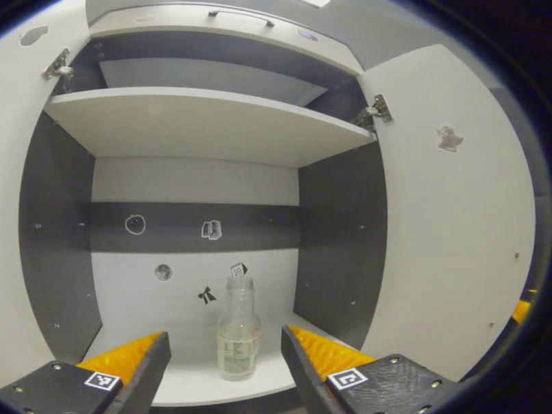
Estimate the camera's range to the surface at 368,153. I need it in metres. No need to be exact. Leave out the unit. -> 0.38
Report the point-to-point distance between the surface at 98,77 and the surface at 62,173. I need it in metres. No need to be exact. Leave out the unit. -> 0.23
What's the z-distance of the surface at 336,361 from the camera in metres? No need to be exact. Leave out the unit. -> 0.10
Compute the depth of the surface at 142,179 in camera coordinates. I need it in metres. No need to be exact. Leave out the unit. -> 0.42
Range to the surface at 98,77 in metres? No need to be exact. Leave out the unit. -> 0.24
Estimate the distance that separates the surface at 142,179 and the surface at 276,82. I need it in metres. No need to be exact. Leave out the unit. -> 0.39
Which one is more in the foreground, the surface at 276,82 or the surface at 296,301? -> surface at 276,82
